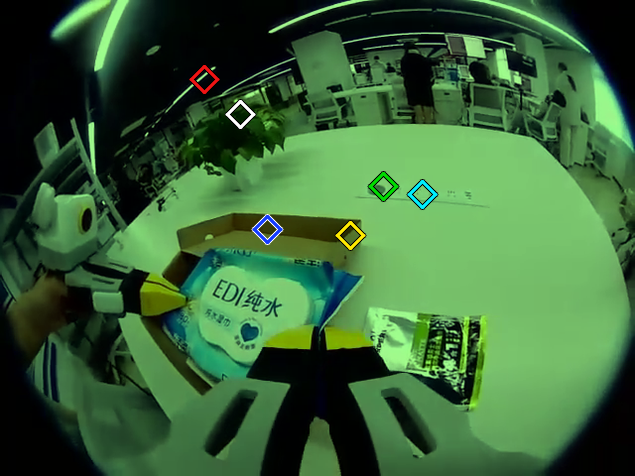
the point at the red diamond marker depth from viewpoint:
4167 mm.
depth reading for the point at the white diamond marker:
534 mm.
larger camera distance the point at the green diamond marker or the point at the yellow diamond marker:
The point at the green diamond marker.
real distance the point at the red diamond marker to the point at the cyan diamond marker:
6801 mm.
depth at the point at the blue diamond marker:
415 mm.
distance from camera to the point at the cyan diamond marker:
399 mm.
